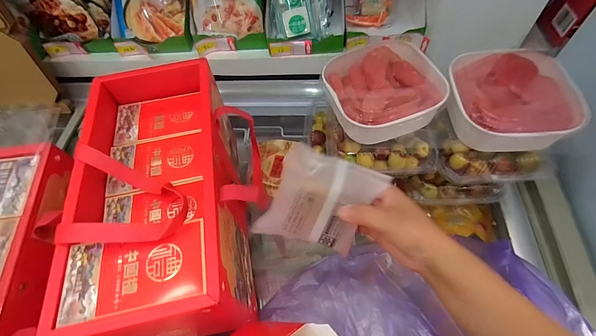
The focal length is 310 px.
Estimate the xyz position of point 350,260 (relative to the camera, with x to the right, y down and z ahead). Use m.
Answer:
(0.089, 0.155, 0.527)

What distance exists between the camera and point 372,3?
727mm

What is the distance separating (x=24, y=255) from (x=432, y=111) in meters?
0.575

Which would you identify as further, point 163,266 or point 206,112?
point 206,112

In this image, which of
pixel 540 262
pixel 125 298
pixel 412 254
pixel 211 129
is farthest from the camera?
pixel 540 262

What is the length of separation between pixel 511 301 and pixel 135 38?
0.840 metres

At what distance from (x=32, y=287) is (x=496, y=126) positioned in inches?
25.37

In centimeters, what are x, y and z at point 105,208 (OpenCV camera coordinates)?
(-28.6, 5.9, 46.2)

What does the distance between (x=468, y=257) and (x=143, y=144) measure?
49.2 cm

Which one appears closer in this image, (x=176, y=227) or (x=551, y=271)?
(x=176, y=227)

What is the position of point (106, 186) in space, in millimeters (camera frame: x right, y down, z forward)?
(-295, 28, 481)

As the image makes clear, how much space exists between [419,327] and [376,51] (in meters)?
0.438

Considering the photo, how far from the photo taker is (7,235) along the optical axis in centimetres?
39.7

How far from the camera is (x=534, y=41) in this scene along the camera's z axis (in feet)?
2.277

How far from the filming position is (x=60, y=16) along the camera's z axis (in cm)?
67.5

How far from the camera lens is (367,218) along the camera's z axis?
0.305m

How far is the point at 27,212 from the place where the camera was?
0.415 metres

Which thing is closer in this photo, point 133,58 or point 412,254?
point 412,254

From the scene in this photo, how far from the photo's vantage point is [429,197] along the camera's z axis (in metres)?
0.570

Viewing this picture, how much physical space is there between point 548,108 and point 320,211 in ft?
1.201

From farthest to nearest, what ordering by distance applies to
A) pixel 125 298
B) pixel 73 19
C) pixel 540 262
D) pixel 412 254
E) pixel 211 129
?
pixel 73 19, pixel 540 262, pixel 211 129, pixel 125 298, pixel 412 254

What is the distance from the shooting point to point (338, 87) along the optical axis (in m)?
0.479

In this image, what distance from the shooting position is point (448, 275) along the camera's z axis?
30.0 cm
